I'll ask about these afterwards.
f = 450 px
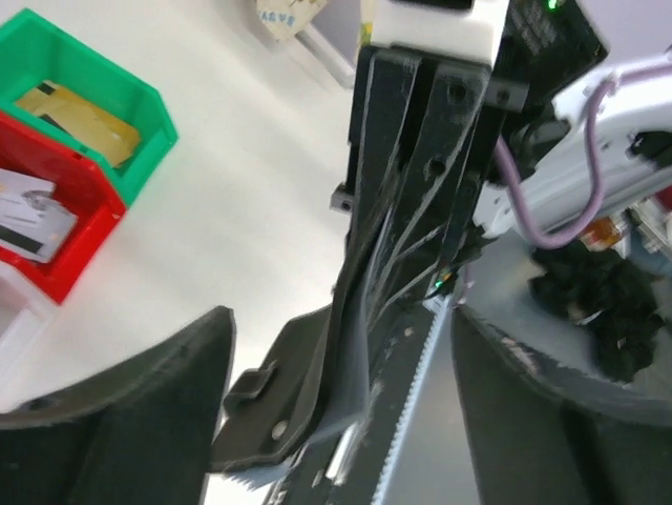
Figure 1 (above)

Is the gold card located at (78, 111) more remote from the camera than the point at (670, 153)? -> yes
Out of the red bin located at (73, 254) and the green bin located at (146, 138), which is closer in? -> the red bin
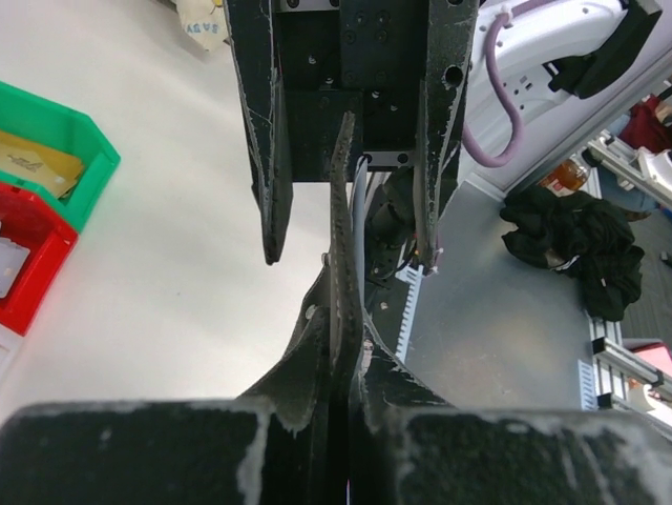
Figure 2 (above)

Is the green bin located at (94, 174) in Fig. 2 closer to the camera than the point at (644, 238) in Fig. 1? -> yes
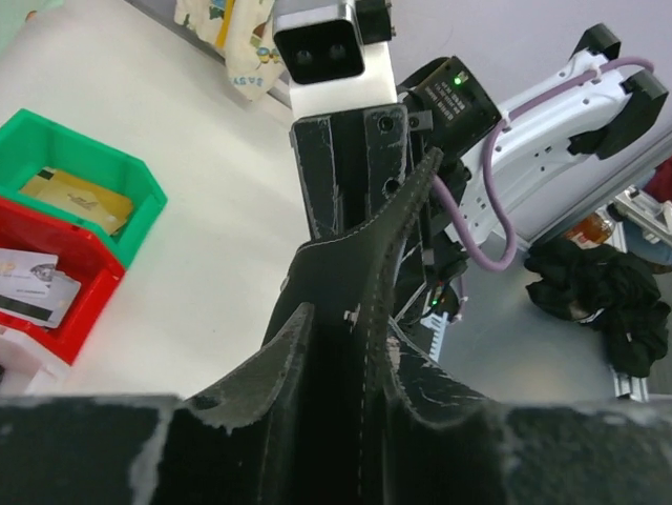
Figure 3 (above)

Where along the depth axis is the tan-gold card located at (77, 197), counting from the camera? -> 0.560 metres
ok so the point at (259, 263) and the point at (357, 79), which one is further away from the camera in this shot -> the point at (259, 263)
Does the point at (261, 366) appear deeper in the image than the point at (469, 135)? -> no
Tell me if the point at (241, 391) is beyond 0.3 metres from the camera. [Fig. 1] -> no
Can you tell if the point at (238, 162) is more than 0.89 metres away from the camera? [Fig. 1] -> no
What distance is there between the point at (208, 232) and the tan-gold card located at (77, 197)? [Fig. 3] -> 0.163 metres
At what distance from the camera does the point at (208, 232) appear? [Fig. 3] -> 0.634 metres
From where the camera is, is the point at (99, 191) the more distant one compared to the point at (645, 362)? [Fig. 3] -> no
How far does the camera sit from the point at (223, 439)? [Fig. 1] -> 0.193 metres
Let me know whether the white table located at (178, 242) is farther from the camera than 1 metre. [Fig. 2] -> no
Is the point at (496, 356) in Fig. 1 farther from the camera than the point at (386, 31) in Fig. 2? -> no
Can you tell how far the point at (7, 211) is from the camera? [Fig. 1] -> 0.419 metres
